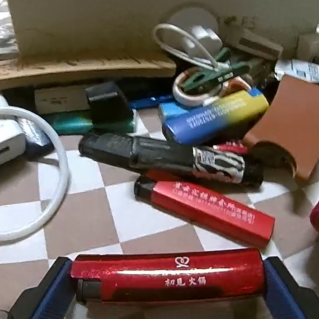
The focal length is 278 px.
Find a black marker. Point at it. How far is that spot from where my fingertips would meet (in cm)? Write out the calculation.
Where the fingertips would meet: pixel (164, 259), depth ≈ 13.1 cm
Black marker: pixel (168, 158), depth ≈ 14.9 cm
Ahead = object depth - fingertip depth = 14.9 - 13.1 = 1.8 cm
Right of the fingertips ≈ 0.2 cm
Down from the fingertips ≈ -5.0 cm
Straight-line distance = √(ahead² + right² + down²) = √(1.8² + 0.2² + (-5.0)²) = 5.3 cm
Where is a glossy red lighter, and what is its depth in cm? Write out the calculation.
Position in the image: (173, 287)
Edge pixels: (166, 253), (168, 302)
Apparent span = √((168 - 166)² + (302 - 253)²) = 49 px
True span ≈ 2.0 cm
Depth = focal length · true span / apparent span = 278 · 2.0 / 49 = 11.3 cm
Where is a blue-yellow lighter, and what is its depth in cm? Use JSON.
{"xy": [214, 115], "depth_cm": 16.9}
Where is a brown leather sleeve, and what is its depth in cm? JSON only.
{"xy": [295, 131], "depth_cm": 15.9}
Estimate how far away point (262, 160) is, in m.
0.16
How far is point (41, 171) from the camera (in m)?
0.16
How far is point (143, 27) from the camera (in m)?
0.19
